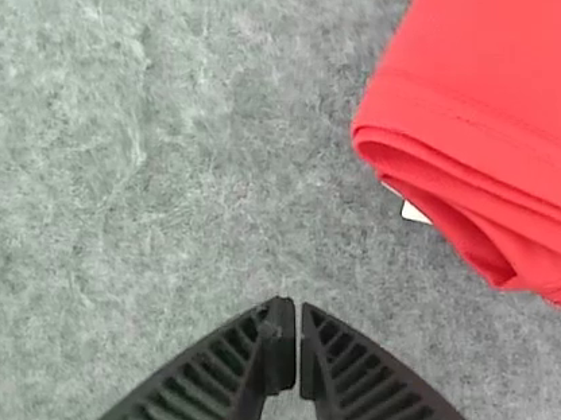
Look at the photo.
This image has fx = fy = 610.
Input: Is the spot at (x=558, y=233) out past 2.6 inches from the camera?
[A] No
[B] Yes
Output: B
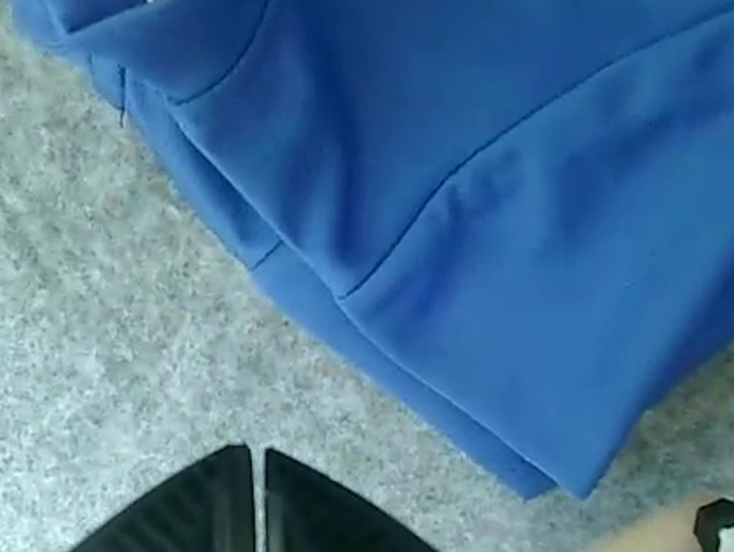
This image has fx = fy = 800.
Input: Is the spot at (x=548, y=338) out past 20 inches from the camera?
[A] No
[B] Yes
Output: A
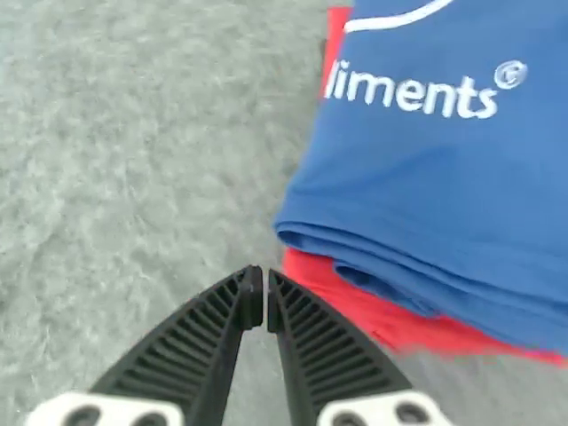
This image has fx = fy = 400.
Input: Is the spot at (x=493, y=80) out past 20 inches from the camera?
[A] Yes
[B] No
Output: B
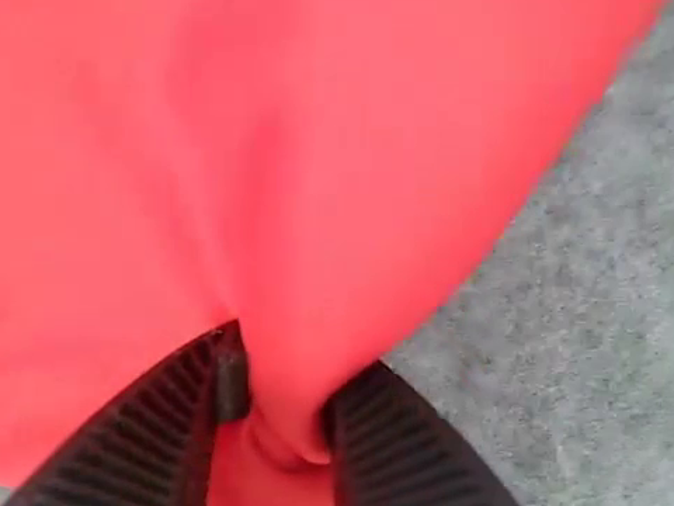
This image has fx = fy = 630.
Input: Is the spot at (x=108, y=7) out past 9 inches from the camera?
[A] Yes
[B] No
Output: B
